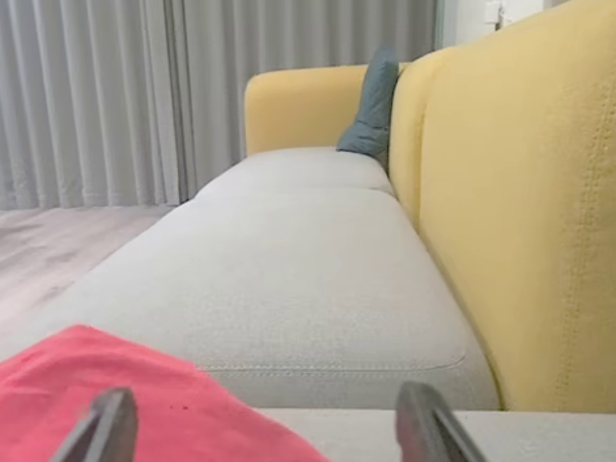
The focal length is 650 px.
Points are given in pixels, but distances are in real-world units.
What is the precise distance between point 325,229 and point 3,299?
1.41 m

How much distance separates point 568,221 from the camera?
21.79 inches

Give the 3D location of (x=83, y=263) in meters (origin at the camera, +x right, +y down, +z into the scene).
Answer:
(-0.886, 0.125, 2.500)

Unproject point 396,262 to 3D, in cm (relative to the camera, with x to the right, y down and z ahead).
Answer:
(12.6, 4.7, 93.8)

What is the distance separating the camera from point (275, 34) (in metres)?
3.76

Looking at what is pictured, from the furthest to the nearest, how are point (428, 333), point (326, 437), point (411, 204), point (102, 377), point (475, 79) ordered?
point (411, 204) > point (475, 79) > point (428, 333) > point (326, 437) > point (102, 377)

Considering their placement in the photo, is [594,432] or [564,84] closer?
[594,432]

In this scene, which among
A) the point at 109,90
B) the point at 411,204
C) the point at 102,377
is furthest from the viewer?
the point at 109,90

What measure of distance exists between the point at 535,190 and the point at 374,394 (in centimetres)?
23.5

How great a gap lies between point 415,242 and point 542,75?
491mm

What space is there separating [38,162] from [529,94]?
12.283 ft

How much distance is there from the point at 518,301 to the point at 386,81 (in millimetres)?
1844

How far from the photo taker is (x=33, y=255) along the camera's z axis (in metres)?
2.68

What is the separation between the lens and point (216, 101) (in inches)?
150.84

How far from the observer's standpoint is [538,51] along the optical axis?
0.69 metres

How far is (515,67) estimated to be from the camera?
74.7 cm

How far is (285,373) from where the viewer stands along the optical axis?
620mm

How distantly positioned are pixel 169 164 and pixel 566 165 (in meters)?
3.47

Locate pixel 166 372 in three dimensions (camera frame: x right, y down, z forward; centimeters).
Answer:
(-5.2, 5.1, 22.8)

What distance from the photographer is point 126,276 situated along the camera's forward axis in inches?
33.81

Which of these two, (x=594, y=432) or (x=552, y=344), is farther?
(x=552, y=344)

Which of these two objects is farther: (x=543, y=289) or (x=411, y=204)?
(x=411, y=204)

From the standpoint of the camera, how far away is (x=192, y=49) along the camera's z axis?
3785 millimetres
